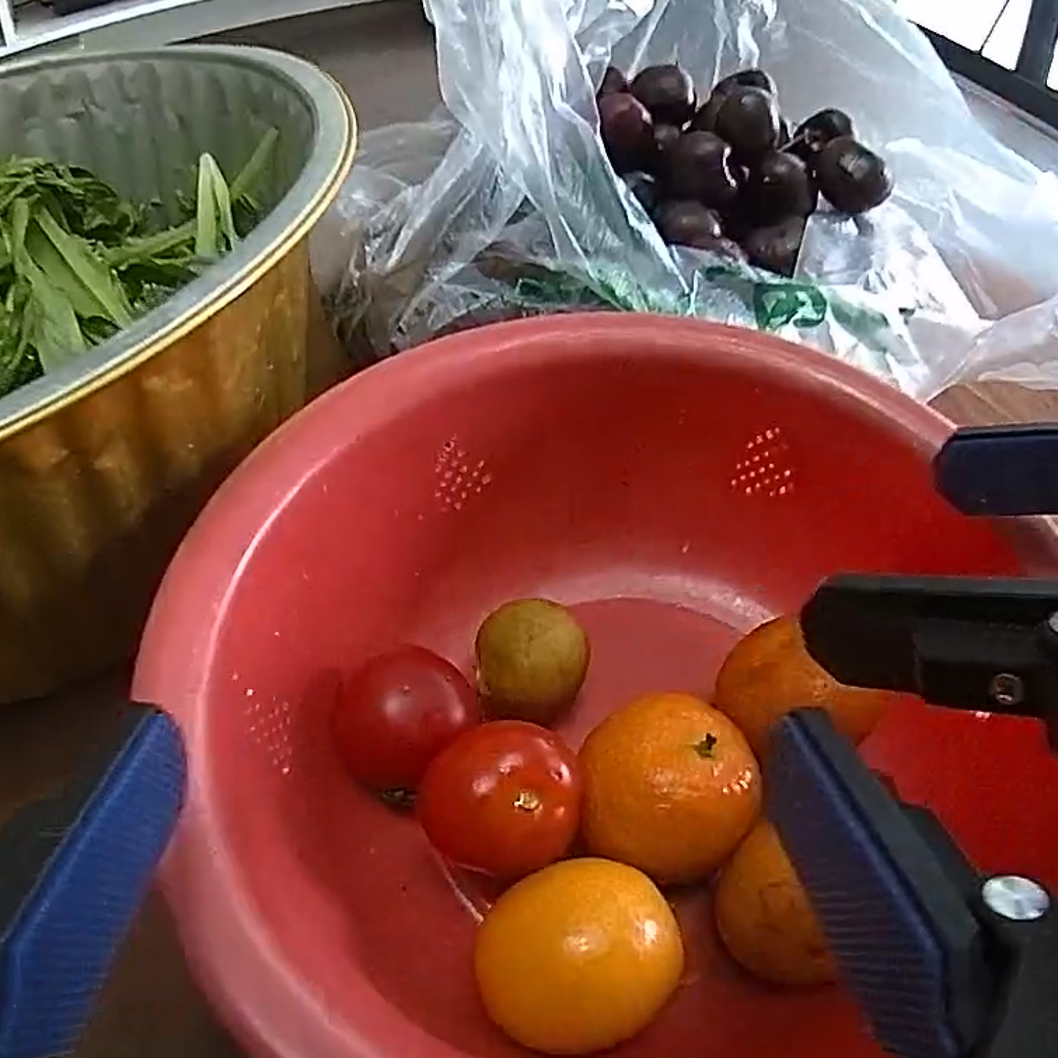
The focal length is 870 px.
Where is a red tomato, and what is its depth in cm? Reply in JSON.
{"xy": [502, 793], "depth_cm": 15.2}
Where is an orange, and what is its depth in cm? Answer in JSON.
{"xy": [580, 952], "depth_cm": 13.1}
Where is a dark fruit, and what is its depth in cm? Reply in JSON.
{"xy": [666, 91], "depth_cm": 31.7}
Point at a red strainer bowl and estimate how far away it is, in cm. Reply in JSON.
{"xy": [666, 478], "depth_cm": 22.3}
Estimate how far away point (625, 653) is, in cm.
21.1
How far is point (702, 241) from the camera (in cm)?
27.2
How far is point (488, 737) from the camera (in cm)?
16.0
